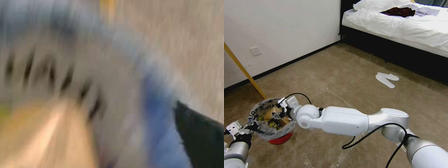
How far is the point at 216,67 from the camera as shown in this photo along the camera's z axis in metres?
0.684

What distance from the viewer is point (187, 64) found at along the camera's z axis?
2.276 ft

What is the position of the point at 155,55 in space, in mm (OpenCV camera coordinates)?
(112, -55, 715)

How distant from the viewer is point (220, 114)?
60.6 centimetres

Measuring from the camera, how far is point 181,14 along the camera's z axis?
79.9cm

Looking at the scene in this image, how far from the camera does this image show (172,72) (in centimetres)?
68.1

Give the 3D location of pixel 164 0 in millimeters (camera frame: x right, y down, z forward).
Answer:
(155, -190, 838)

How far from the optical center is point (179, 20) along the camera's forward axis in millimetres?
786

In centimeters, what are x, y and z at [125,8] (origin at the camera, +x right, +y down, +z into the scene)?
(3.7, -17.3, 82.7)

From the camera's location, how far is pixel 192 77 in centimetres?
67.1

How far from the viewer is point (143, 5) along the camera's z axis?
2.723 feet

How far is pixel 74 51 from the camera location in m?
0.193
